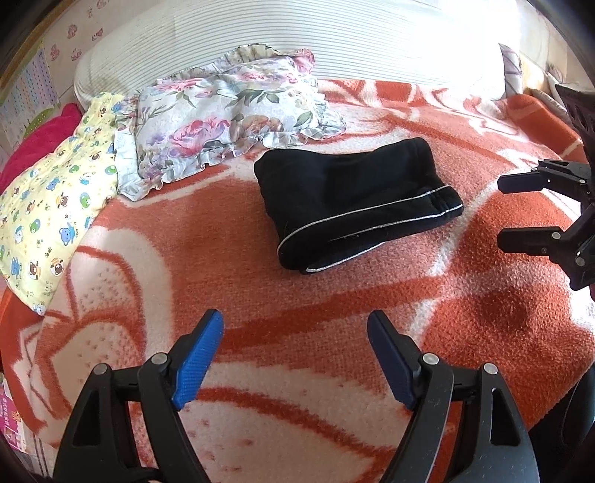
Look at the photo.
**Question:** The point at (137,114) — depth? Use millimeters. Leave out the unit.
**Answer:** 326

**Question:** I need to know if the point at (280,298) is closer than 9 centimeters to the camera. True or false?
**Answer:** False.

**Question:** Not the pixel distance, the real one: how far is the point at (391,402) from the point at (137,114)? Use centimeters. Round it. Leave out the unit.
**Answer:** 60

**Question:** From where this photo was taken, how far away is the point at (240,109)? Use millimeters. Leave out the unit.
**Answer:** 343

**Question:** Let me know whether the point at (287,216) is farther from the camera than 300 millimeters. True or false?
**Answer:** False.

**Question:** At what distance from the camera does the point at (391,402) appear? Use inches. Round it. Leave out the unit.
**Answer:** 6

